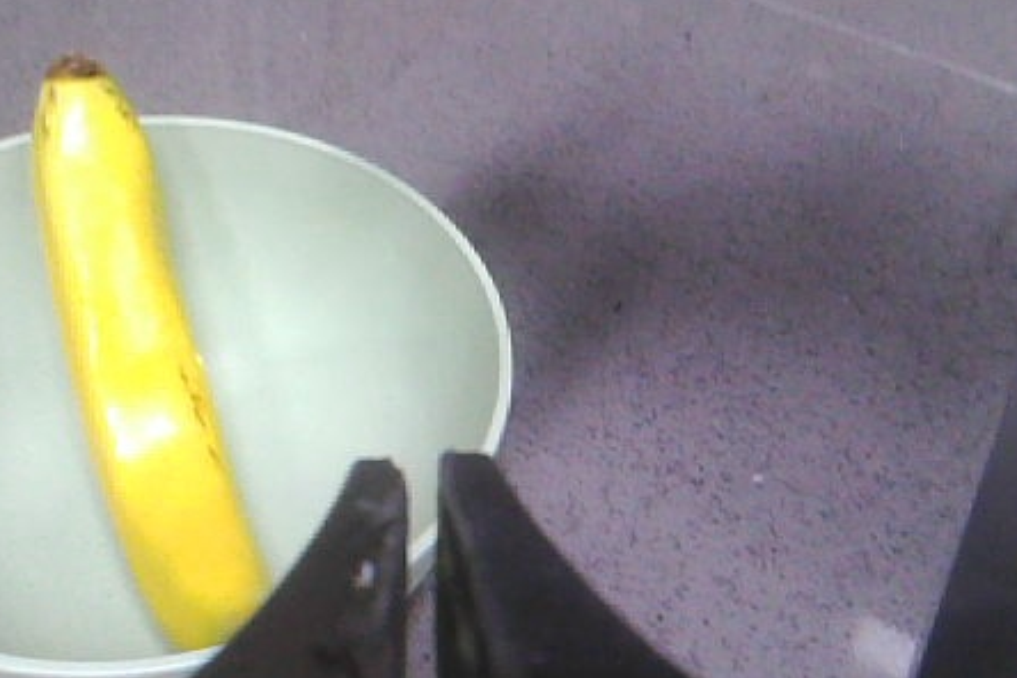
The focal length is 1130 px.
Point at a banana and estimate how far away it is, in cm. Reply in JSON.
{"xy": [136, 363], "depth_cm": 30.0}
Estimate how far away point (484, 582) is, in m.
0.085
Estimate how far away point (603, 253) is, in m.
0.489
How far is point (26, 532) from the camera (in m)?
0.337
